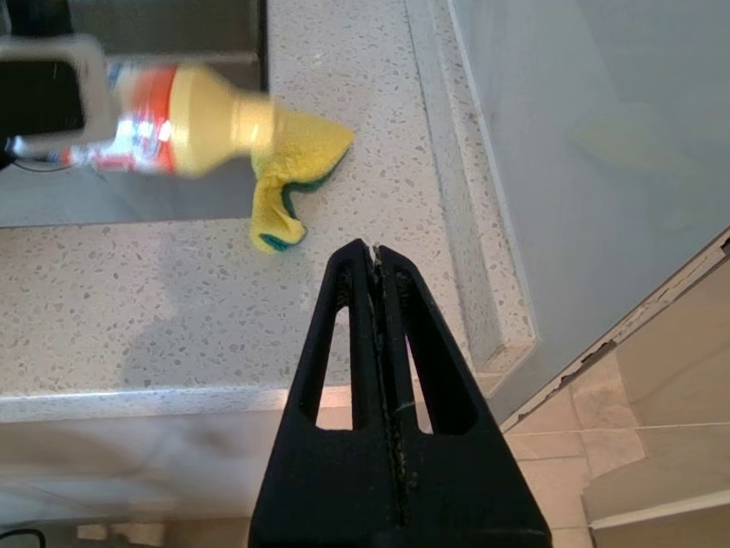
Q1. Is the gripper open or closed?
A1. The gripper is closed, with its two black fingers together.

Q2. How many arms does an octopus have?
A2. An octopus has eight arms.

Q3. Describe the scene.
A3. A black gripper points over a pale speckled countertop beside what looks like a sink. A blurry bottle with yellow and red colouring is near a yellow and green cloth. A grey glassy panel stands on the right, with tiled flooring visible below.

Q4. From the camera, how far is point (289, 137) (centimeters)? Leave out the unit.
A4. 34.5

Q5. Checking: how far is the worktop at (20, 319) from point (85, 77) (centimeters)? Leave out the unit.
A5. 14.7

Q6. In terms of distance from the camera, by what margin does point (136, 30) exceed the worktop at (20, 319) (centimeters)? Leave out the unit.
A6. 28.8

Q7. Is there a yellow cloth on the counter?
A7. Yes, a yellow cloth with a green underside is on the counter.

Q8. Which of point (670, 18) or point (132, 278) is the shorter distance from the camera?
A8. point (670, 18)

